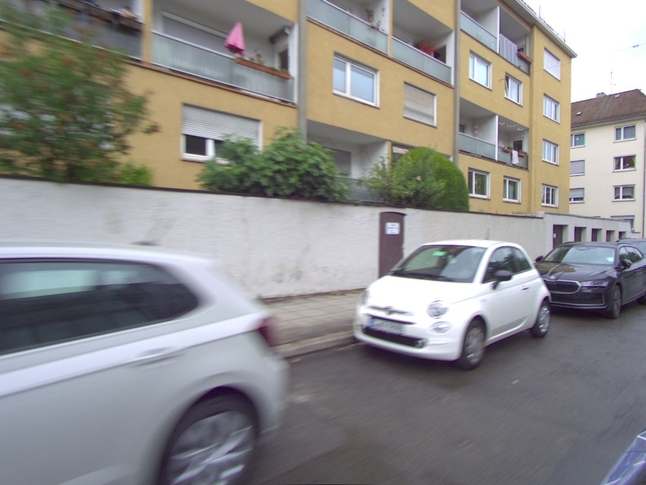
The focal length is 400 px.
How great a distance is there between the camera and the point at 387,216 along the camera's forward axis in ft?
34.5

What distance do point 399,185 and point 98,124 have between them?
23.4 feet

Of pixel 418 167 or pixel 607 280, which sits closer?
pixel 607 280

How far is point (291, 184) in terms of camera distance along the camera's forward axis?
8.24 metres

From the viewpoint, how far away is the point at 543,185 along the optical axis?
25.3 meters

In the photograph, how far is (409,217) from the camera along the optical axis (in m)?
11.2

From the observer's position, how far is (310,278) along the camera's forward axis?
888 cm

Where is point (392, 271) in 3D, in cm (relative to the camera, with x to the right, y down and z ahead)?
(99, 40, 570)

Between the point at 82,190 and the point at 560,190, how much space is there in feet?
96.3

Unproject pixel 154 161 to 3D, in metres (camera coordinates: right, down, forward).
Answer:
(-4.08, -1.90, 9.75)

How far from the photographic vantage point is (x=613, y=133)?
40.5 m

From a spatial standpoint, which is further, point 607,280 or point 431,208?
point 431,208

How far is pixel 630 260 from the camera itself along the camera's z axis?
326 inches

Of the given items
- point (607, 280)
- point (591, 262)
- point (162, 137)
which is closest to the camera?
point (607, 280)

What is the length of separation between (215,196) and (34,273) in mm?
5546

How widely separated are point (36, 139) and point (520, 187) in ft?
79.0

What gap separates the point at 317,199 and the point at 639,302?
805cm

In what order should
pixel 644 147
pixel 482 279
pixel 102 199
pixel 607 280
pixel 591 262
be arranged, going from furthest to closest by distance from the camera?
pixel 644 147 → pixel 591 262 → pixel 607 280 → pixel 102 199 → pixel 482 279

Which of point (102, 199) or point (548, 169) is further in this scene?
point (548, 169)

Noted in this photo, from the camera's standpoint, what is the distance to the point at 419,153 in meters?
13.5

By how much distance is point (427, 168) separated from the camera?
11.6m

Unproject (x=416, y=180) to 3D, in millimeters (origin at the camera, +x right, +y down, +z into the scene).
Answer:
(2675, -1720, 11432)

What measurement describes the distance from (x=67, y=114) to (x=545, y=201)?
27.3m
